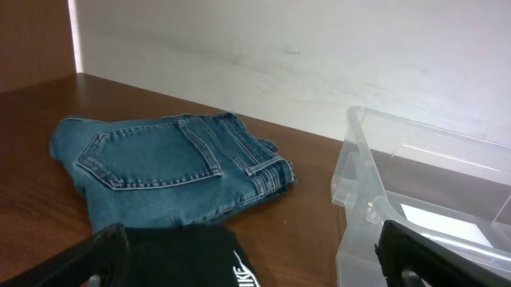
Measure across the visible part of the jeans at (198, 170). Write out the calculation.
Actual span ≈ 28.0 cm
Edges: (69, 174), (291, 168)
Span in the image = sqrt((291 - 69)^2 + (174 - 168)^2) = 222 px
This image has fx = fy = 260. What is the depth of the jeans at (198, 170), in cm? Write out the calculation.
Distance = focal length * actual span / span in the image = 260 * 28.0 / 222 = 32.8 cm
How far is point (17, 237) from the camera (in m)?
0.26
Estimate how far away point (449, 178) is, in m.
0.44
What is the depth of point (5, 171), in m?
0.34
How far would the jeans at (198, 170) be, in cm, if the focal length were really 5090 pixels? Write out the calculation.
Distance = focal length * actual span / span in the image = 5090 * 28.0 / 222 = 642.0 cm
